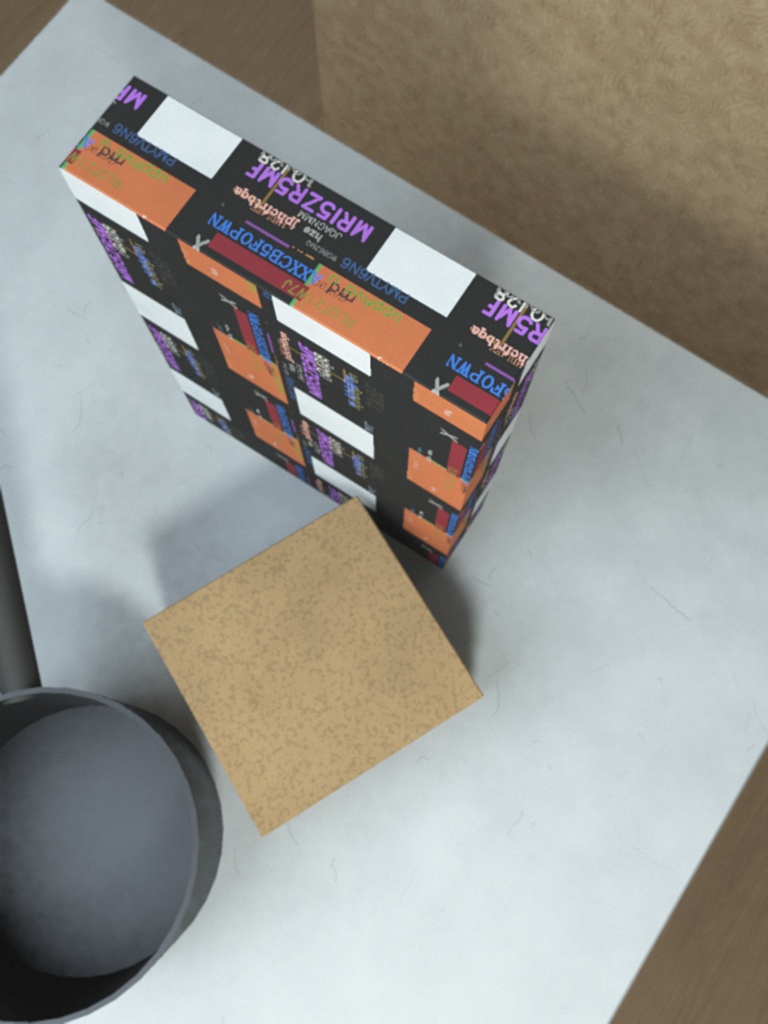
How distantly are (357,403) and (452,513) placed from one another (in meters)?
0.097

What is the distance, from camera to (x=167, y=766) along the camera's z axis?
0.603 m

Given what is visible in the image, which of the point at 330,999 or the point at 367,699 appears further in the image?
the point at 330,999

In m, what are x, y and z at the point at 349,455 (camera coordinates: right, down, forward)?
(-0.019, -0.030, 0.517)

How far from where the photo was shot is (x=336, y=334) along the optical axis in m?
0.368

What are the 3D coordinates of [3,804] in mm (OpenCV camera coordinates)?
(-236, 182, 598)

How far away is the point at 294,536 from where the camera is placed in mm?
558

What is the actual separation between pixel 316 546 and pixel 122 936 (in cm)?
26.4

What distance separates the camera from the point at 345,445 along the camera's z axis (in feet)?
1.654

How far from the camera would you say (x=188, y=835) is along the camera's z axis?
59.3 cm

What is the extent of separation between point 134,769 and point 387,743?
0.178m

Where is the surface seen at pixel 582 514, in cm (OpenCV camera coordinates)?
(13.3, 0.2, 64.7)

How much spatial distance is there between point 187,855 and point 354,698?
0.159 meters

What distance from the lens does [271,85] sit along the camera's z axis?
1.628m

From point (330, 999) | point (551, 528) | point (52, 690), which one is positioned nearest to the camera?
point (52, 690)

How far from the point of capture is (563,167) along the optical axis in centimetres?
107.7

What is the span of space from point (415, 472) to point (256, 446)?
19.8 cm

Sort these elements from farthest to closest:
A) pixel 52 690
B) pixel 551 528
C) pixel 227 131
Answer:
pixel 551 528 > pixel 52 690 > pixel 227 131

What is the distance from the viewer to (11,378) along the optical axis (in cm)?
67.2

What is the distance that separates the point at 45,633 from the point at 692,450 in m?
0.449

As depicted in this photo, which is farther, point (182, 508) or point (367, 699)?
point (182, 508)

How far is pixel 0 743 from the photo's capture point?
59.9 cm

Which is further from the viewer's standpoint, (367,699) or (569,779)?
(569,779)
